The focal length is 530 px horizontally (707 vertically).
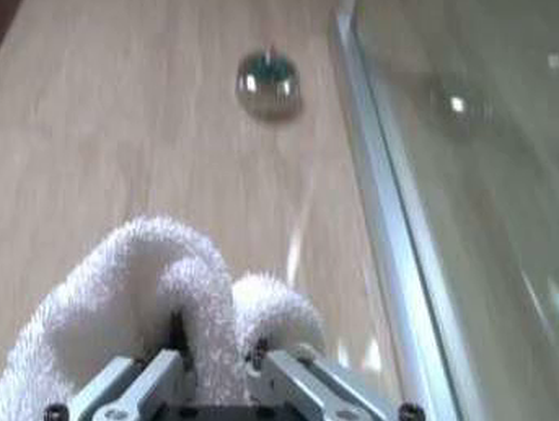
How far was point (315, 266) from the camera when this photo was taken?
1.870 ft

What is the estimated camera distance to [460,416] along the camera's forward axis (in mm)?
487

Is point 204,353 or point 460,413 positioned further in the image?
point 460,413

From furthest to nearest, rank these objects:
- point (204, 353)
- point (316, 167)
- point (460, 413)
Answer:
point (316, 167) > point (460, 413) > point (204, 353)

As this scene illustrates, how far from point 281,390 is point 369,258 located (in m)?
0.437

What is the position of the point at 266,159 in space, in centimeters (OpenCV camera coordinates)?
(-1.8, -4.7, 65.2)

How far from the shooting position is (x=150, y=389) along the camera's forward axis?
14.1 centimetres

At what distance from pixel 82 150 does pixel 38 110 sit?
90mm

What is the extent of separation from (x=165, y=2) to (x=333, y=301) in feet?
1.581

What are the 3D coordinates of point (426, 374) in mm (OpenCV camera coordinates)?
(125, 107, 498)

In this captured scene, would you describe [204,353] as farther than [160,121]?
No

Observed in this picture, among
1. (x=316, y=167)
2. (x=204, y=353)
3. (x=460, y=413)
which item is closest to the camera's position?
(x=204, y=353)

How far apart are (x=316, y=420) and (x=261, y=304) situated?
5.1cm

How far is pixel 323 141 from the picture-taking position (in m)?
0.687

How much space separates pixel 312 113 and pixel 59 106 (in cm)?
33.3

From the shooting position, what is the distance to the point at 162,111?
67.3cm

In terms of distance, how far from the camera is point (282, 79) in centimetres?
70.8

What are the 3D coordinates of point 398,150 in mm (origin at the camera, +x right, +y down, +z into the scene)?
(134, -53, 647)

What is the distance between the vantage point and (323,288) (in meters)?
0.556

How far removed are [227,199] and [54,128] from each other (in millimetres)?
231

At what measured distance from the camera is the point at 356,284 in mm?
566

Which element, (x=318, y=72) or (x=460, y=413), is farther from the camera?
(x=318, y=72)

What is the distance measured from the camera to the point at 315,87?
75.2 centimetres
